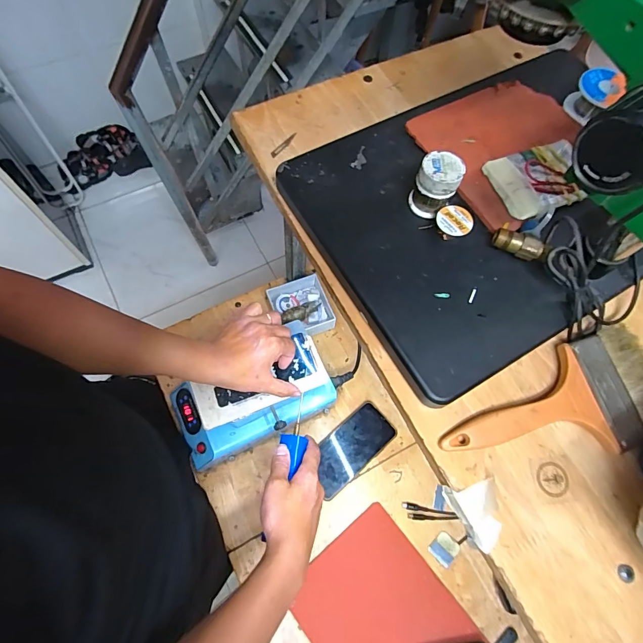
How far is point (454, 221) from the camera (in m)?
0.320
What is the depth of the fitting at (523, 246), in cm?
32.1
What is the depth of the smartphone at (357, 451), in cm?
66.9
